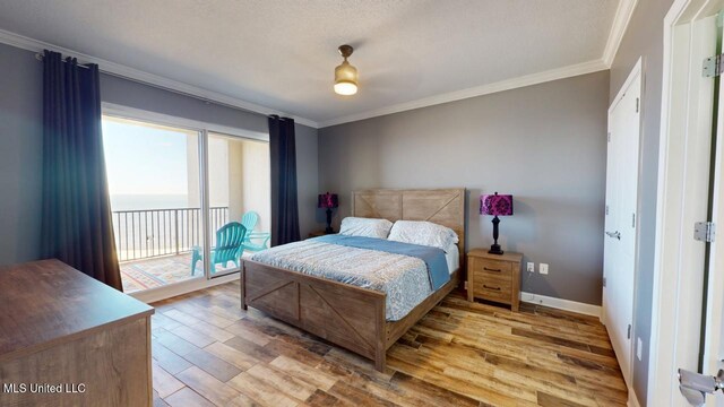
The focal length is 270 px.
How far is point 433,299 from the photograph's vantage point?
2.77 m

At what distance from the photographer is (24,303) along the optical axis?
1141 mm

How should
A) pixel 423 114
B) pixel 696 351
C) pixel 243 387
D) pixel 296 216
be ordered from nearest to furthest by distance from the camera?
pixel 696 351, pixel 243 387, pixel 423 114, pixel 296 216

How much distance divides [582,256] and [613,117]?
1.41 meters

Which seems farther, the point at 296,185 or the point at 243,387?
the point at 296,185

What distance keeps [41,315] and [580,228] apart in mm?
3975

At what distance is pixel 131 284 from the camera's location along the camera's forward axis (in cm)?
370

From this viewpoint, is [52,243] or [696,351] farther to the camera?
[52,243]

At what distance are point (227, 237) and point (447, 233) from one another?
3109 millimetres

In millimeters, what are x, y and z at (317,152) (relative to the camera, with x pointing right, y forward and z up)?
(-855, 5152, 985)

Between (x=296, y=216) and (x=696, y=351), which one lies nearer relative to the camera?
(x=696, y=351)

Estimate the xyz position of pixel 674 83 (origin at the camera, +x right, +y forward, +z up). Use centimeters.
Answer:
(138, 118, 53)

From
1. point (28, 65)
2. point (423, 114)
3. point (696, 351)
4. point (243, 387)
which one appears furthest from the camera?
point (423, 114)

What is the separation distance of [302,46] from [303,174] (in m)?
2.68

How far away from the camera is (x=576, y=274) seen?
288 centimetres

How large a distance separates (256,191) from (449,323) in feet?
14.4

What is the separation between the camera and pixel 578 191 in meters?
2.85

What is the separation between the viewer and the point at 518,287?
287 cm

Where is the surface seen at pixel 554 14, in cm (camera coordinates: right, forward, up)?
(144, 200, 141)

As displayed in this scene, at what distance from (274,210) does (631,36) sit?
4271mm

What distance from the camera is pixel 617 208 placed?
2195 mm

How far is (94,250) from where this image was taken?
2607 millimetres

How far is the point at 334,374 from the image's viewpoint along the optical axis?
195 cm
